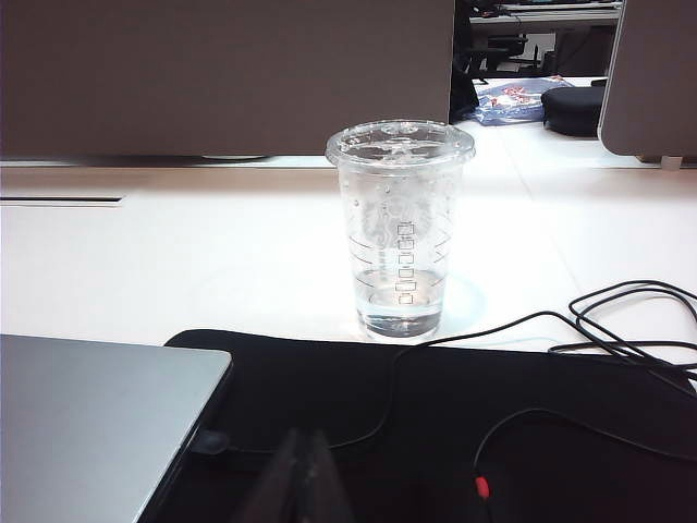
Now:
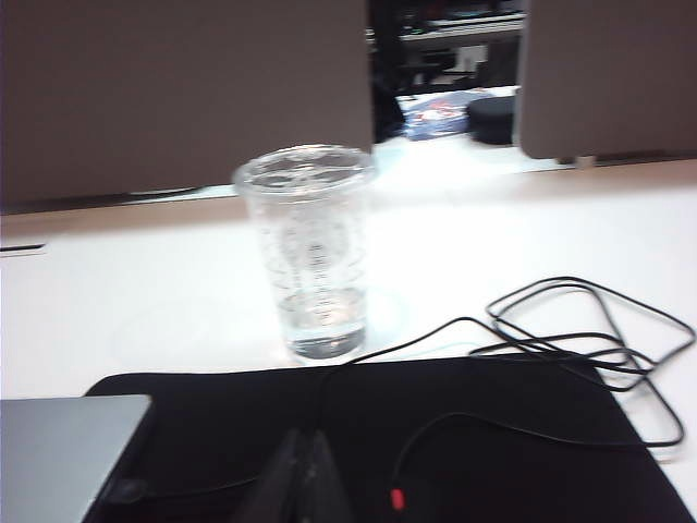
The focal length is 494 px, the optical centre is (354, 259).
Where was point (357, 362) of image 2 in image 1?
[432, 345]
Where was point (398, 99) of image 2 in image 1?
[472, 82]
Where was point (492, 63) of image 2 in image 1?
[561, 53]
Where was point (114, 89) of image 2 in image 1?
[197, 50]
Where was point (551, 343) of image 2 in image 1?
[639, 349]
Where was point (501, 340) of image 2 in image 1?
[585, 339]
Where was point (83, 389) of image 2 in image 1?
[162, 340]
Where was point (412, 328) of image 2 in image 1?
[488, 317]
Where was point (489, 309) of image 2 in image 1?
[572, 307]
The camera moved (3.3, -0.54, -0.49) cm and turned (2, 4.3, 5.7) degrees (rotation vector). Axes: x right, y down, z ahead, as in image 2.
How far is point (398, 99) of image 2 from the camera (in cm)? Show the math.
In image 1: (472, 82)
Lens distortion: small
Without the rotation = (472, 82) rotated by (-2, -4.3, -5.7) degrees = (416, 95)
Disparity in x = 416 - 398 = 18 px
Pixels from centre = 416 - 354 = 62 px
Depth = (focal length × move right - pixels from centre × move ahead) / disparity = (494 × 3.3 - 62 × (-0.49)) / 18 = (1630.2 - (-30.38)) / 18 = 1660.58 / 18 = 92.3 cm
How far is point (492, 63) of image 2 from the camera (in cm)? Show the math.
In image 1: (561, 53)
Lens distortion: small
Without the rotation = (561, 53) rotated by (-2, -4.3, -5.7) degrees = (497, 61)
Disparity in x = 497 - 492 = 5 px, too small to triangulate
Estimated depth ≈ 371.1 cm
